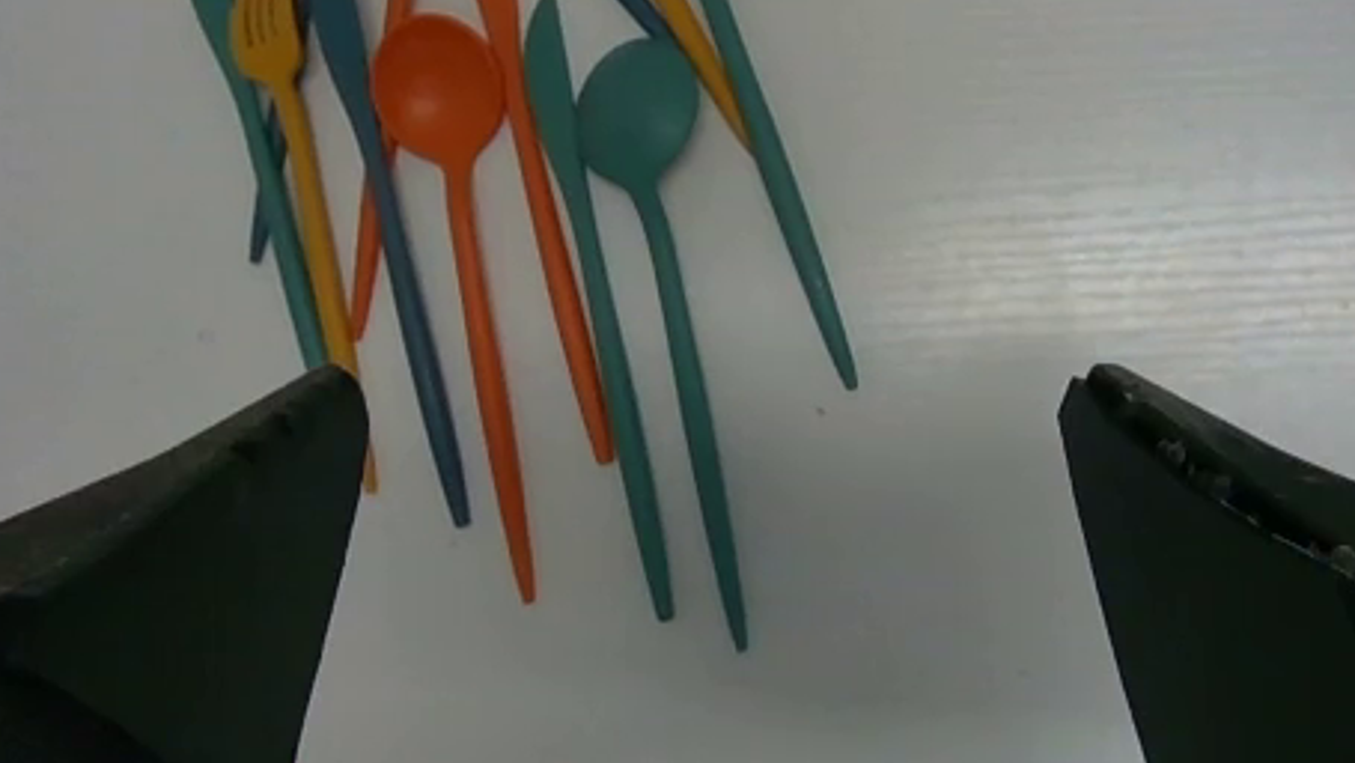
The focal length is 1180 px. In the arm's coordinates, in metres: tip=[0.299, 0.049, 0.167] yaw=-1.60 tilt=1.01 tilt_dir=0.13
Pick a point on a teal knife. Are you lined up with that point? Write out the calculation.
Teal knife: at (546, 58)
Spot straight below the gripper: (880, 384)
Offset right in the image ≈ -0.097 m
Offset up in the image ≈ 0.098 m
Image right, in the arm's axes = (cos(yaw), sin(yaw)) = (cos(-1.60), sin(-1.60)) = (-0.029, -1.000)
Image up, in the arm's axes = (-sin(yaw), cos(yaw)) = (1.000, -0.029)
Move = offset right × image right + offset up × image up = -0.097 × (-0.029, -1.000) + 0.098 × (1.000, -0.029) = (0.101, 0.094) m
Target = tip + move = (0.299, 0.049) + (0.101, 0.094) = (0.400, 0.143) m
Length of the move = √(0.101² + 0.094²) = 0.138 m
Lined up (within 0.02 m)? 0.138 ≥ 0.02, so no
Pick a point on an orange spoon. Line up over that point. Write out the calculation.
Orange spoon: at (433, 73)
Spot straight below the gripper: (880, 384)
Offset right in the image ≈ -0.130 m
Offset up in the image ≈ 0.094 m
Image right, in the arm's axes = (cos(yaw), sin(yaw)) = (cos(-1.60), sin(-1.60)) = (-0.029, -1.000)
Image up, in the arm's axes = (-sin(yaw), cos(yaw)) = (1.000, -0.029)
Move = offset right × image right + offset up × image up = -0.130 × (-0.029, -1.000) + 0.094 × (1.000, -0.029) = (0.098, 0.127) m
Target = tip + move = (0.299, 0.049) + (0.098, 0.127) = (0.397, 0.176) m
Length of the move = √(0.098² + 0.127²) = 0.160 m
Lined up already (within 0.02 m)? 0.160 ≥ 0.02, so no
